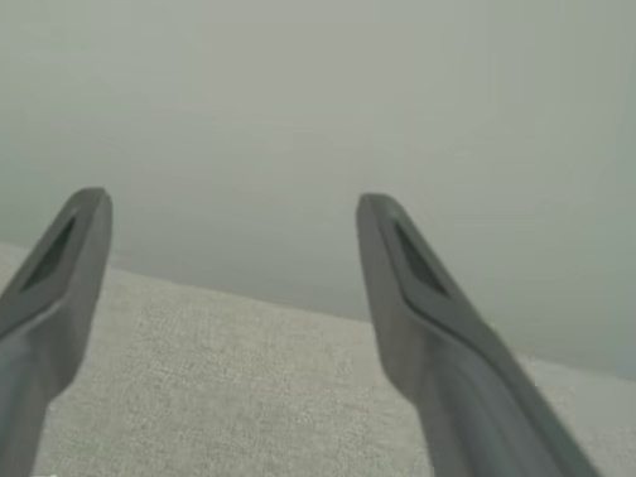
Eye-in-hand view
<question>please estimate depth for the spot at (312, 303)
Round it. Write numbers in words.</question>
<answer>Sixty-six centimetres</answer>
<question>Of the spot at (515, 119) and the spot at (492, 381), which has the smaller depth?</question>
<answer>The spot at (492, 381)</answer>
<question>Give the depth of the spot at (617, 459) relative to the camera. Round it. Write numbers in words.</question>
<answer>Thirty-eight centimetres</answer>
<question>How far from the camera would you say the spot at (256, 163) is? Round it. Write numbers in words.</question>
<answer>Fifty-eight centimetres</answer>
<question>Measure how far the spot at (521, 232) and the spot at (256, 163) are from each other. Round it. Write numbers in words.</question>
<answer>Twenty-four centimetres</answer>
<question>Find the depth of the spot at (159, 61). Round it. Write numbers in words.</question>
<answer>Fifty-three centimetres</answer>
<question>Depth of the spot at (521, 232) from the viewer? Round it. Write numbers in words.</question>
<answer>Fifty-nine centimetres</answer>
